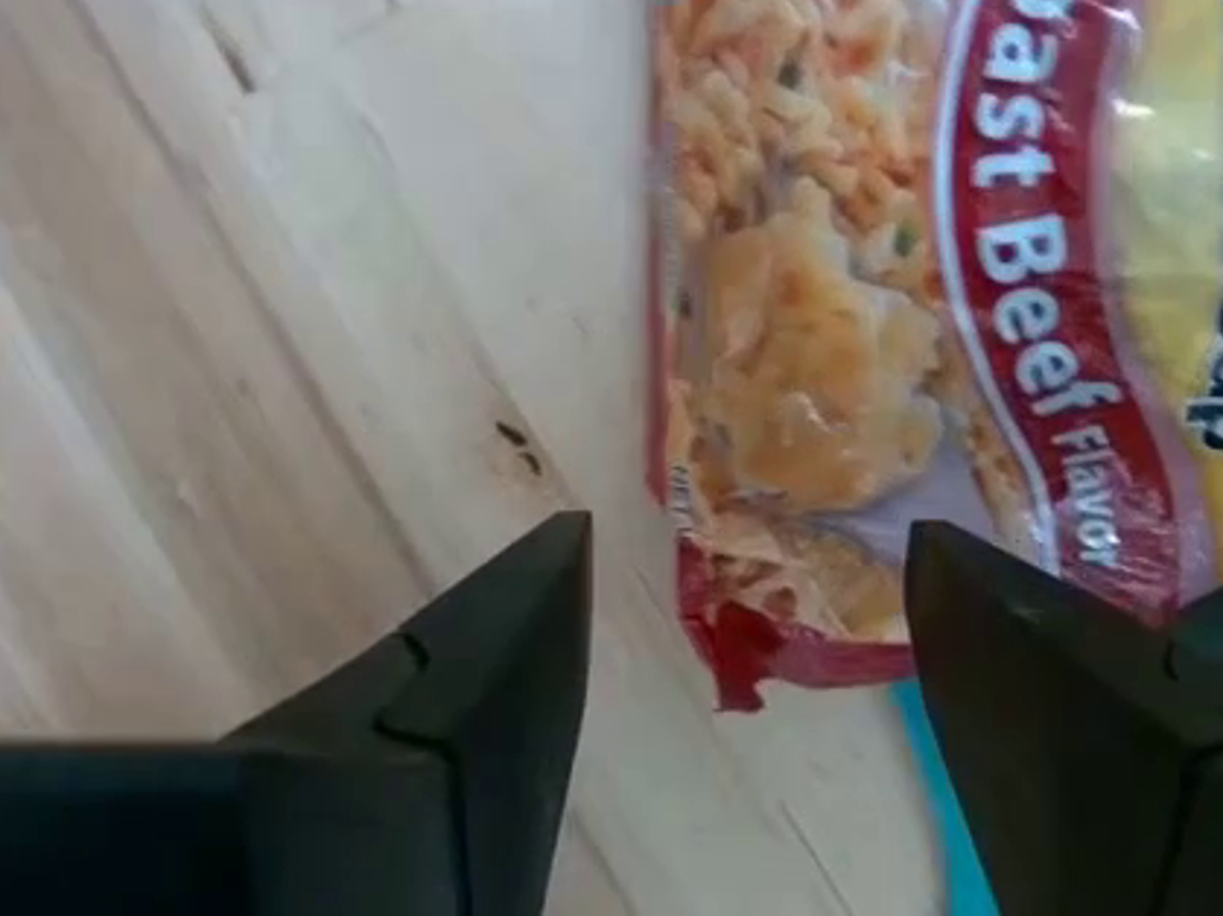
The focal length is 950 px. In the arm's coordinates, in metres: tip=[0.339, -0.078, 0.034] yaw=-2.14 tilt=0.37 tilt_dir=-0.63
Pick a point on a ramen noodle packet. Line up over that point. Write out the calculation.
Ramen noodle packet: pixel (1078, 304)
Where the gripper would land: (744, 538)
Error right in the image ≈ 0.036 m
Error up in the image ≈ 0.029 m
Image right, in the arm's axes = (cos(yaw), sin(yaw)) = (cos(-2.14), sin(-2.14)) = (-0.539, -0.842)
Image up, in the arm's axes = (-sin(yaw), cos(yaw)) = (0.842, -0.539)
Move = error right × image right + error up × image up = 0.036 × (-0.539, -0.842) + 0.029 × (0.842, -0.539) = (0.005, -0.046) m
Target = tip + move = (0.339, -0.078) + (0.005, -0.046) = (0.344, -0.124) m
Length of the move = √(0.005² + (-0.046)²) = 0.046 m
Lined up before moving (within 0.02 m)? 0.046 ≥ 0.02, so no
